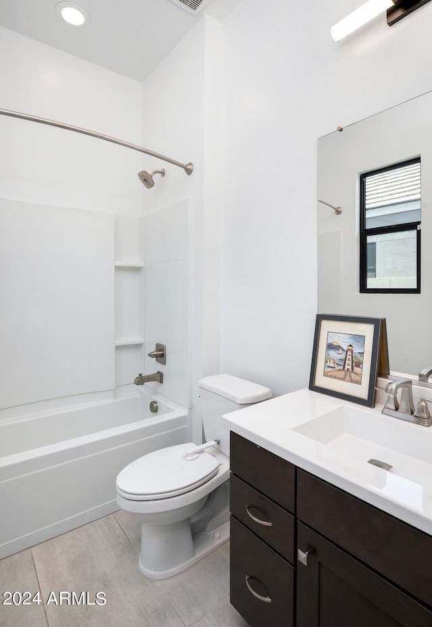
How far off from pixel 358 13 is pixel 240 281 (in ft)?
3.97

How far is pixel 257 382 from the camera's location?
5.93ft

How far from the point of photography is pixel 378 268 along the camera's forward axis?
1.23 metres

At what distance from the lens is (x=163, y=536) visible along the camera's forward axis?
147 cm

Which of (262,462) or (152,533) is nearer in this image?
(262,462)

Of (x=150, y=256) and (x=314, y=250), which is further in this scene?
(x=150, y=256)

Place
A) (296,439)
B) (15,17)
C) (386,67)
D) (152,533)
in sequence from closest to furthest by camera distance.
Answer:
(296,439) < (386,67) < (152,533) < (15,17)

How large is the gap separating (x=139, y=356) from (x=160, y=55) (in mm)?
2247

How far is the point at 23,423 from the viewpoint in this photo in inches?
82.7

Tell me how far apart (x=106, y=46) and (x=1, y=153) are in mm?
1020

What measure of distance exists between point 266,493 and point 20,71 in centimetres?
283

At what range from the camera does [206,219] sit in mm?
1990

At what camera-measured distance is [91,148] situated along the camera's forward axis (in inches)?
96.7

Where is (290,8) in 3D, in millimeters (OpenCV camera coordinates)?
(351, -1437, 1539)

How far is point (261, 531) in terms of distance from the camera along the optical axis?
102cm

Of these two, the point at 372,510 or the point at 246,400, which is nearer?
the point at 372,510

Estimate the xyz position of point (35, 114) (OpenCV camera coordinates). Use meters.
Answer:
(-1.22, -1.35, 2.22)

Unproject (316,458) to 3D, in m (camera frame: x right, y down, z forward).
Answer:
(0.26, 0.37, 0.84)

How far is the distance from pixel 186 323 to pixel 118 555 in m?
1.26

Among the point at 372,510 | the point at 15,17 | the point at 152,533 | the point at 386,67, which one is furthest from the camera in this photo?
the point at 15,17

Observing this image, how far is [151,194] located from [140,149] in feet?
2.01

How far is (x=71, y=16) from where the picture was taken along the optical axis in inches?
77.2

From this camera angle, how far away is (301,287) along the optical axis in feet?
5.08
